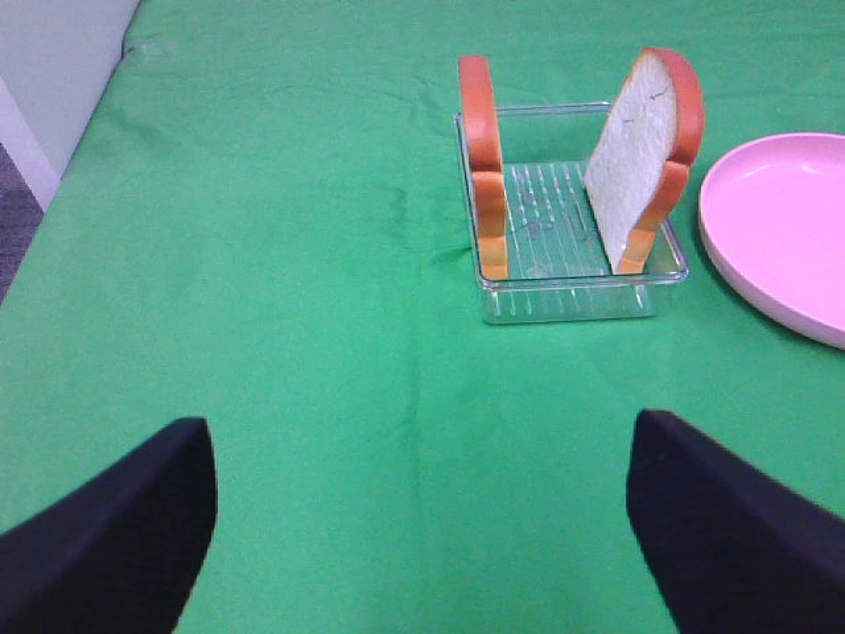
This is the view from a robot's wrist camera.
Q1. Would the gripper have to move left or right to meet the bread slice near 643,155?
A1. right

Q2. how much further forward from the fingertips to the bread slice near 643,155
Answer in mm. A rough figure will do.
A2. 326 mm

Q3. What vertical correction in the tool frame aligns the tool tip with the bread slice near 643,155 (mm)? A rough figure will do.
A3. 2 mm up

